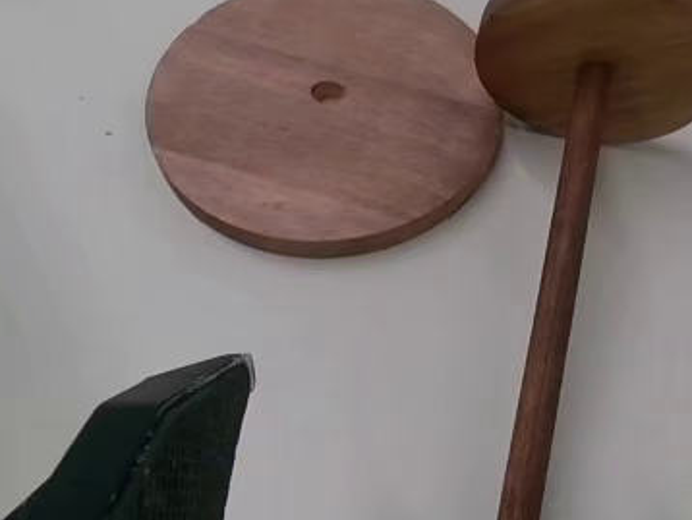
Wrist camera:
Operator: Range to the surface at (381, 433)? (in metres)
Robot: 0.238
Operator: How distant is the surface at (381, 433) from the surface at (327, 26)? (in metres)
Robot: 0.180
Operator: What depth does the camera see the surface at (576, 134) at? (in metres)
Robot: 0.240
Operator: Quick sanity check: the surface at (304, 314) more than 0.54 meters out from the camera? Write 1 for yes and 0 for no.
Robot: 0
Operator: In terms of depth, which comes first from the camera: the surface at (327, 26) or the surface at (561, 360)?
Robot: surface at (561, 360)
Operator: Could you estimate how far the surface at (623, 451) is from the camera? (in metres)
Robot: 0.221
